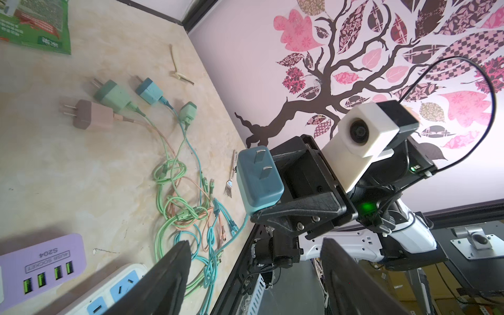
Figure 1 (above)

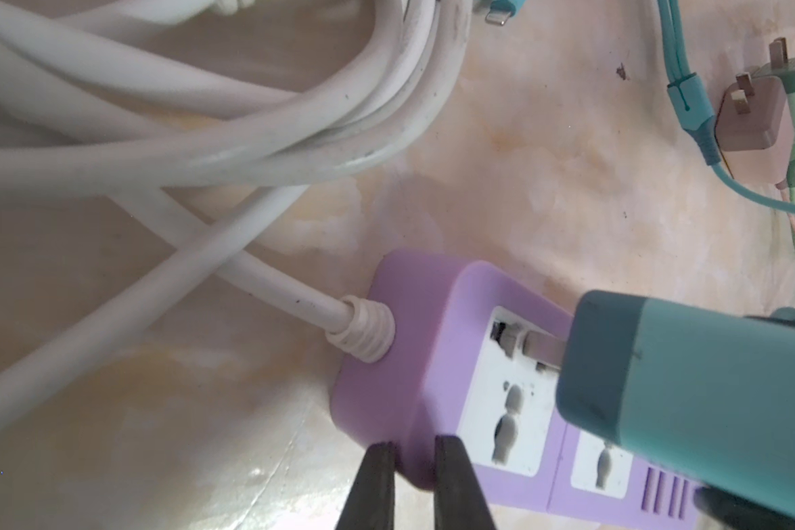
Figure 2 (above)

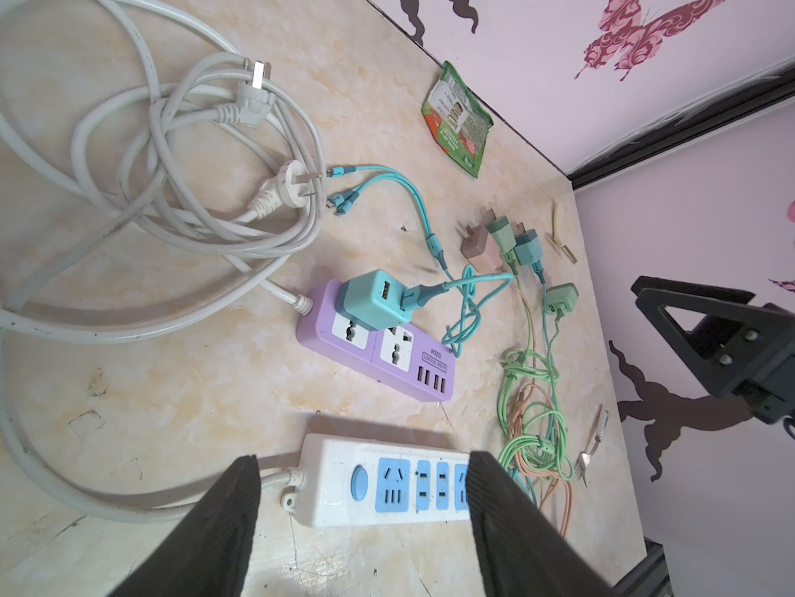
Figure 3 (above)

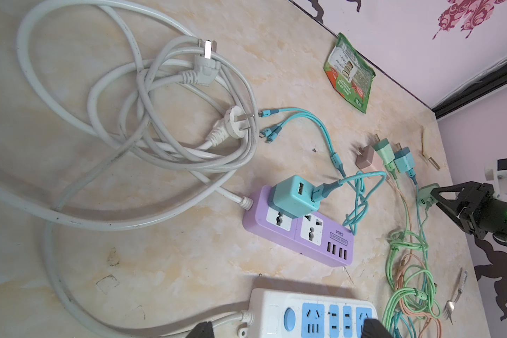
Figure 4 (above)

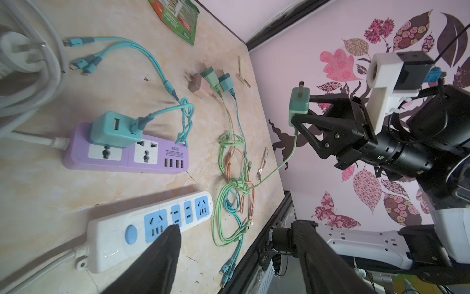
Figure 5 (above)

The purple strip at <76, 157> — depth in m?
Roughly 0.179 m.

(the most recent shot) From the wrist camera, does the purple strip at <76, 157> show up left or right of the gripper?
Left.

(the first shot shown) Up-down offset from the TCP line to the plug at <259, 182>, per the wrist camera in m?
Up: 0.011 m.

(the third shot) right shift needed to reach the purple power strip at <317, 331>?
No.

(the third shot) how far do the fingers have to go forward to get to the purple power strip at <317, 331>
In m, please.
Roughly 0.142 m.

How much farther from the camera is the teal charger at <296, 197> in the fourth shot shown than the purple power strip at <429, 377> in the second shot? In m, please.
0.140 m.

